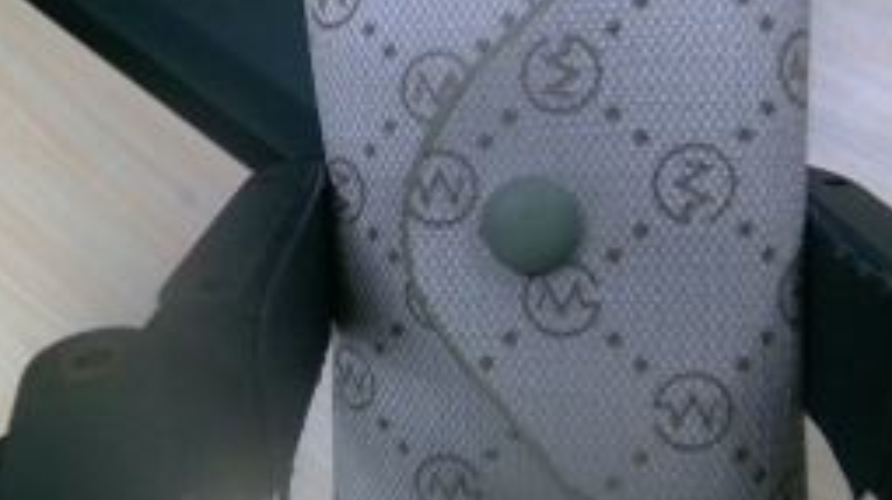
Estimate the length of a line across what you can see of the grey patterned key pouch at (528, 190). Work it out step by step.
True span ≈ 5.1 cm
Edge pixels: (337, 190), (802, 190)
Span in pixels = 802 − 337 = 465 px
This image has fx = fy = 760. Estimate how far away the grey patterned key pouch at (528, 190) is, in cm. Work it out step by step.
Distance from the camera = focal length × true span / span in pixels = 760 × 5.1 / 465 = 8.3 cm
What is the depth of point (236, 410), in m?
0.069
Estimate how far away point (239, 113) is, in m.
0.248
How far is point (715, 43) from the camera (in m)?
0.076
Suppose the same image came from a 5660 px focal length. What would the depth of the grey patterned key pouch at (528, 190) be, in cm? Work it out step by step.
Distance from the camera = focal length × true span / span in pixels = 5660 × 5.1 / 465 = 62.1 cm
